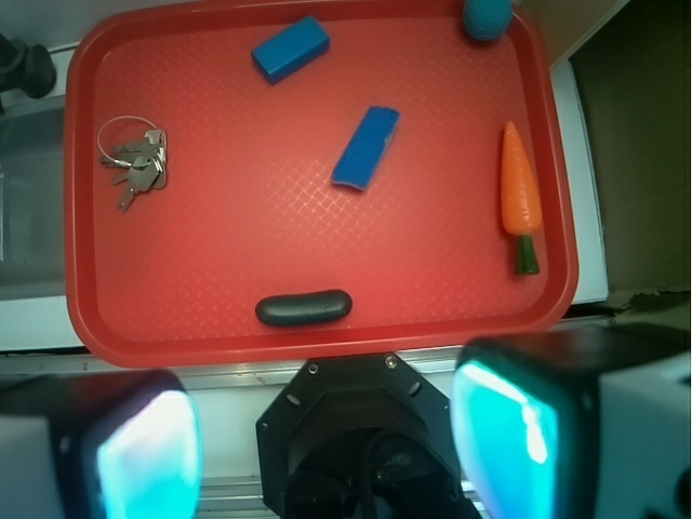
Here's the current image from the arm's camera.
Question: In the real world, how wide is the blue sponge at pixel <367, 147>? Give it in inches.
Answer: 1.1 in

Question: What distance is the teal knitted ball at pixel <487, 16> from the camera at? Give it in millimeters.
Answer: 277 mm

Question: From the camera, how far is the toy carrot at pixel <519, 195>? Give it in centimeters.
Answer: 27.5 cm

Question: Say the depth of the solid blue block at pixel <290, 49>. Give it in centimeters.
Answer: 29.1 cm

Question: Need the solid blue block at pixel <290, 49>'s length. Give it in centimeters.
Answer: 6.5 cm

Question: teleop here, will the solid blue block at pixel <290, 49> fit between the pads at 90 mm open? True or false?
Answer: True

